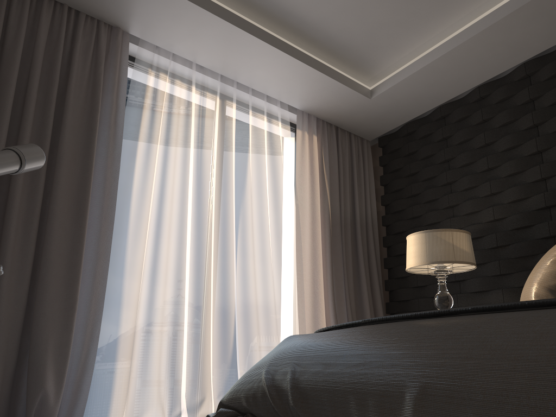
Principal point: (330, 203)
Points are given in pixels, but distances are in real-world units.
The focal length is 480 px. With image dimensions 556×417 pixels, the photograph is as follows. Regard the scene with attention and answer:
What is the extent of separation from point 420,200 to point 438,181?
25 cm

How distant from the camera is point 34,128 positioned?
8.46 ft

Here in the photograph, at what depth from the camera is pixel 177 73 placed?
11.0 feet

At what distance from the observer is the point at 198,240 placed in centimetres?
321

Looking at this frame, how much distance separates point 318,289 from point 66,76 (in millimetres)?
2265

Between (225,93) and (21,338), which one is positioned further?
(225,93)

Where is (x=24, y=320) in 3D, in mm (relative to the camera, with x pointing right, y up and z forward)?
(-1477, -560, 2301)

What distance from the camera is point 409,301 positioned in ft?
13.3

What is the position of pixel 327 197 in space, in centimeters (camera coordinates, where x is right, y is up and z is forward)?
(-2, 5, 409)

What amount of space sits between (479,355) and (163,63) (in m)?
3.01

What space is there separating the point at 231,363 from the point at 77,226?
51.5 inches

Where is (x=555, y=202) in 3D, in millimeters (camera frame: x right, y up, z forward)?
(1470, 6, 3126)

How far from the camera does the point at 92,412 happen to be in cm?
255

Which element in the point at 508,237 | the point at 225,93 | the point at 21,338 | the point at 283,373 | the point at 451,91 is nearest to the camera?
the point at 283,373

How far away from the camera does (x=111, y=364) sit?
104 inches

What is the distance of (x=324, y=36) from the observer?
3.47 metres

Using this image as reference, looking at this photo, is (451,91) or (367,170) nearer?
(451,91)

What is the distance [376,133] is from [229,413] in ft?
11.3

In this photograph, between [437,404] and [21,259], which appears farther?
[21,259]

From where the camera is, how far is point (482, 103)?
12.4ft

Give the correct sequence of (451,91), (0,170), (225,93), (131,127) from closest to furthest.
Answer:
(0,170)
(131,127)
(225,93)
(451,91)

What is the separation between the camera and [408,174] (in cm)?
428

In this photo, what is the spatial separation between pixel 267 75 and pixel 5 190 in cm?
190
